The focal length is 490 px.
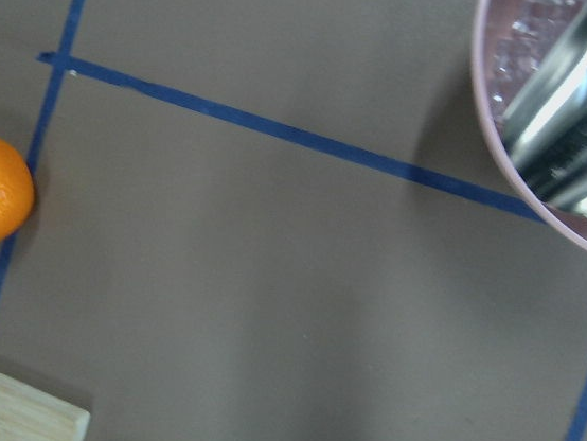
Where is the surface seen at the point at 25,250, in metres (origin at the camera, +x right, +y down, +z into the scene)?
(-0.195, 0.022, 0.365)

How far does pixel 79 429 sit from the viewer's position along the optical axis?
35.4cm

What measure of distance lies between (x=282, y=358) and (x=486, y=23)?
23.8cm

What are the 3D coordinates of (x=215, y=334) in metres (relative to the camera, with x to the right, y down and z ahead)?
(-0.054, 0.079, 0.343)

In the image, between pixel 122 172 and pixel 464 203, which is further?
pixel 122 172

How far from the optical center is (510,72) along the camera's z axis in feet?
0.875

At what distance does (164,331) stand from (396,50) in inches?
9.75

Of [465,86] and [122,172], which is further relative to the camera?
[122,172]

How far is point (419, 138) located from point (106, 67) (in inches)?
8.76

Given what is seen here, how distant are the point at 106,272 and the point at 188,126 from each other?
0.392 ft

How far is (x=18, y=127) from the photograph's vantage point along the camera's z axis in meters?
0.363

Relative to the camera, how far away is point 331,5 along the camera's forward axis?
0.321 meters

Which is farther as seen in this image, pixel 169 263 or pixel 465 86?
pixel 169 263

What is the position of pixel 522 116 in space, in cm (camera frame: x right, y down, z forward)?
(11.3, -5.2, 23.8)

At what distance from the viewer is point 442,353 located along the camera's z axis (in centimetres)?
31.7

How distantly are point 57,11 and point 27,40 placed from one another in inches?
1.24

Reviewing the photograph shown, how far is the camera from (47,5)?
0.355m

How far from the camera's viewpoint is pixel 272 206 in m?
0.333

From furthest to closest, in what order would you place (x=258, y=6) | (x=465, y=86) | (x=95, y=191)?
(x=95, y=191)
(x=258, y=6)
(x=465, y=86)

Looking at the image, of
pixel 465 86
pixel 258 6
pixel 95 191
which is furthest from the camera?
pixel 95 191

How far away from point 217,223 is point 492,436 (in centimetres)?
22.9

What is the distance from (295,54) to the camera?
326mm

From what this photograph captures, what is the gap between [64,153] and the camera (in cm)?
35.7
